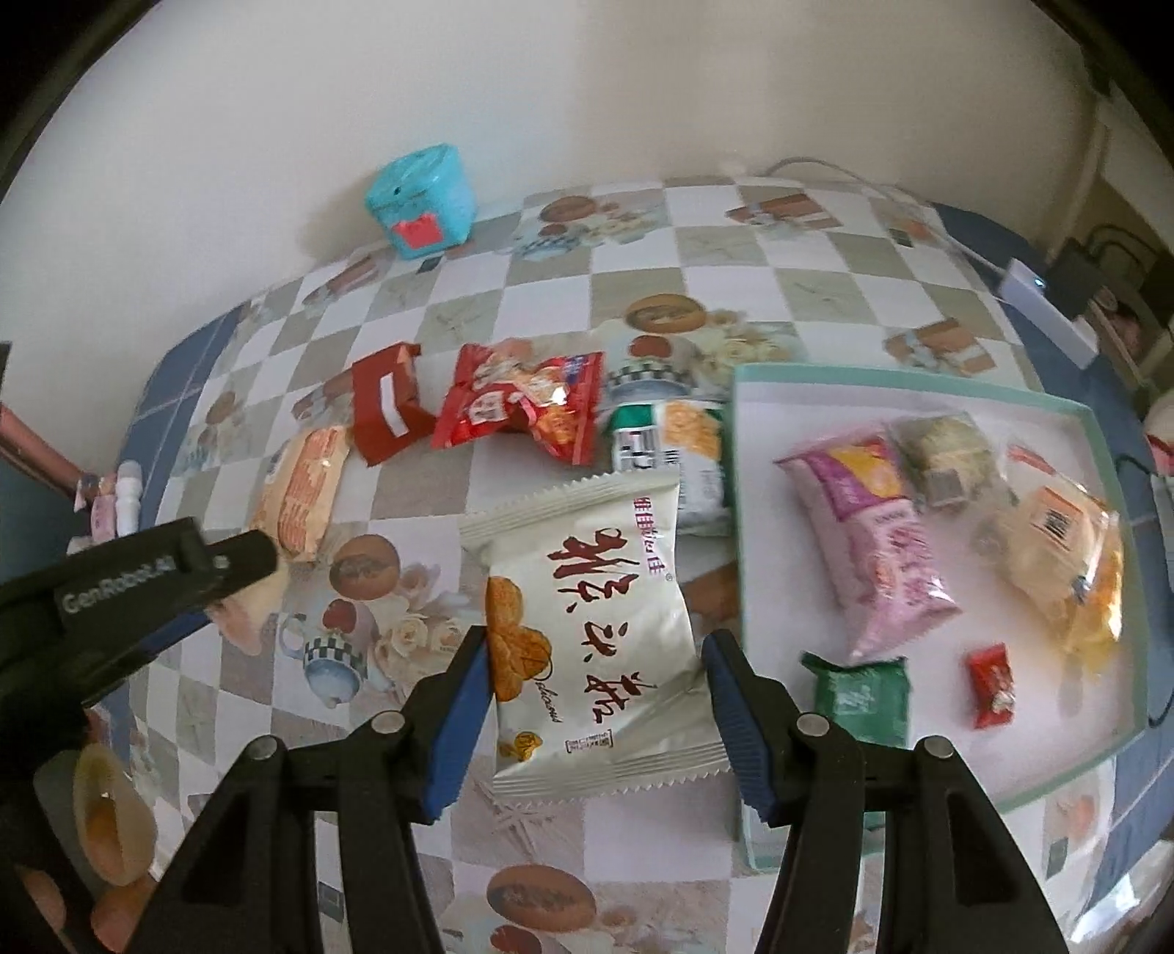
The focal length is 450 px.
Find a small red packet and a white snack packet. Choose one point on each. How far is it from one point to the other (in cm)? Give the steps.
Small red packet: at (499, 389), depth ≈ 21.2 cm
White snack packet: at (601, 690), depth ≈ 10.5 cm
Difference across the image ≈ 11.6 cm
Depth difference = 21.2 - 10.5 = 10.7 cm
Total distance = √(difference across the image² + depth difference²) = √(11.6² + 10.7²) = 15.8 cm
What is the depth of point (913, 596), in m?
0.150
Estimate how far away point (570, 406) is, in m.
0.232
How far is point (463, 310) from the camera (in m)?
0.307
